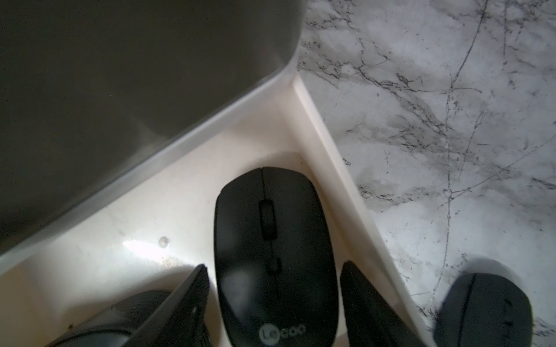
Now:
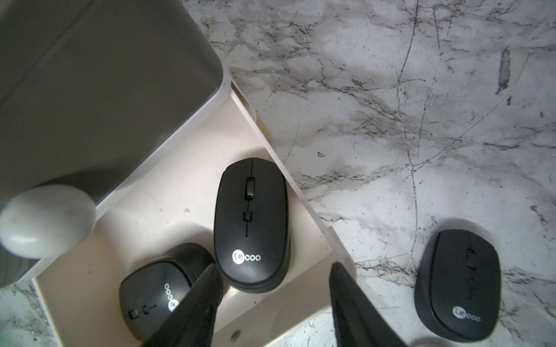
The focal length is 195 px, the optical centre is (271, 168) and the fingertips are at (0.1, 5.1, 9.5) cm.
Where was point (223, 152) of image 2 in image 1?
[232, 158]
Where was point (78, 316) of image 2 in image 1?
out of view
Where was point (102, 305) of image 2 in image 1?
out of view
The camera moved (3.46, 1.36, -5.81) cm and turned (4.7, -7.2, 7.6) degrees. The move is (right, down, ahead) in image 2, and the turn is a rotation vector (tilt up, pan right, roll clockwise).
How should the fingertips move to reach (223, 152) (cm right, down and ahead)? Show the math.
Same point in image 1: (232, 158)
Lens distortion: small
Corrected for the turn = (232, 158) rotated by (-4.7, 7.2, -7.6) degrees = (257, 178)
Parallax in x = 257 - 223 = 34 px
Pixels from centre = 257 - 271 = -14 px
Depth = (focal length · move right - pixels from centre · move ahead) / parallax = (195 · 3.46 - (-14) · (-5.81)) / 34 = (674.7 - 81.34) / 34 = 593.36 / 34 = 17.5 cm
Right of the camera = (x - centre x) · depth / focal length = (223 - 271) · 17.5 / 195 = -4.3 cm
Down from the camera = (y - centre y) · depth / focal length = (152 - 168) · 17.5 / 195 = -1.4 cm
Offset = (right, down, depth) - fingertips = (-4.3, -1.4, 17.5) - (0.1, 5.1, 9.5) = (-4.4, -6.5, 8.0) cm
Between the fingers? no
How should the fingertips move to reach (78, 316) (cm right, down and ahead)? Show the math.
Same point in image 1: out of view, so can't triangulate
Depth by eye ≈ 14.2 cm
Right of the camera ≈ -14.1 cm
Down from the camera ≈ 10.1 cm
Offset = (right, down, depth) - fingertips = (-14.1, 10.1, 14.2) - (0.1, 5.1, 9.5) = (-14.2, 5.0, 4.7) cm
Between the fingers? no
